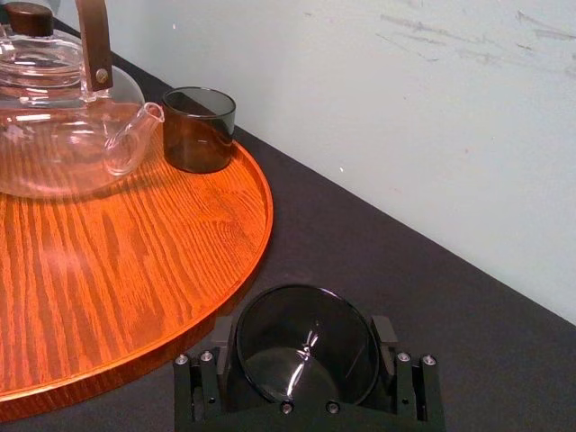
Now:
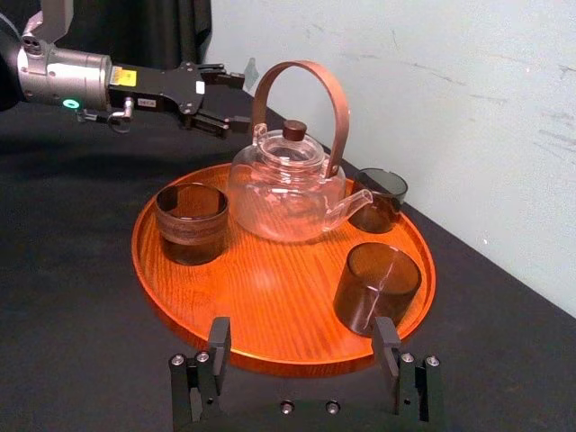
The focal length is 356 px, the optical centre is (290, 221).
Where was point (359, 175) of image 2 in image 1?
[173, 96]
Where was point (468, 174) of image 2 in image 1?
[312, 87]
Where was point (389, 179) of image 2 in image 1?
[212, 98]
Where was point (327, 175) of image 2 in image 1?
[90, 86]
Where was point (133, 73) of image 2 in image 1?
out of view
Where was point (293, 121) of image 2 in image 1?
[27, 4]
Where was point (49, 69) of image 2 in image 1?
out of view
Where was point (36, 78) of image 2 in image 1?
out of view
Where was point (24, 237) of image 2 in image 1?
out of view
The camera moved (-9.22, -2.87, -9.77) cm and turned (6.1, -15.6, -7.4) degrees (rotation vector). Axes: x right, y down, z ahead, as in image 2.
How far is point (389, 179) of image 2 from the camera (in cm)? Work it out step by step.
Same point in image 1: (212, 98)
Lens distortion: small
Corrected for the turn = (212, 98) rotated by (-6.1, 15.6, 7.4) degrees = (324, 138)
Disparity in x = 324 - 389 = -65 px
Pixels from centre = 324 - 290 = 34 px
Depth = (focal length × move right - pixels from centre × move ahead) / disparity = (356 × (-9.22) - 34 × (-9.77)) / (-65) = (-3282.32 - (-332.18)) / (-65) = -2950.14 / (-65) = 45.4 cm
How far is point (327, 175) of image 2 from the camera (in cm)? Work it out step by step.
Same point in image 1: (90, 86)
Lens distortion: small
Corrected for the turn = (90, 86) rotated by (-6.1, 15.6, 7.4) degrees = (221, 123)
Disparity in x = 221 - 327 = -106 px
Pixels from centre = 221 - 290 = -69 px
Depth = (focal length × move right - pixels from centre × move ahead) / disparity = (356 × (-9.22) - (-69) × (-9.77)) / (-106) = (-3282.32 - 674.13) / (-106) = -3956.45 / (-106) = 37.3 cm
